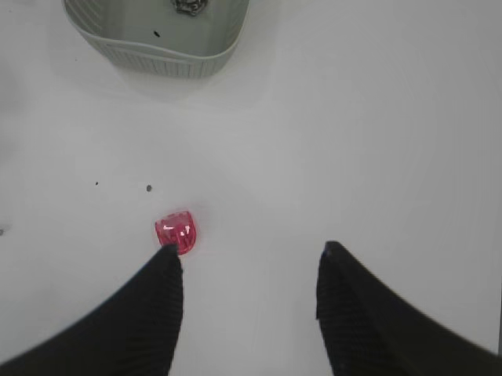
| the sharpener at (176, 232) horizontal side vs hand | Left |
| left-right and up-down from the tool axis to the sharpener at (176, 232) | 2.6 in left, 5.3 in down |
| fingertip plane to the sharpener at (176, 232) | 8.6 in |
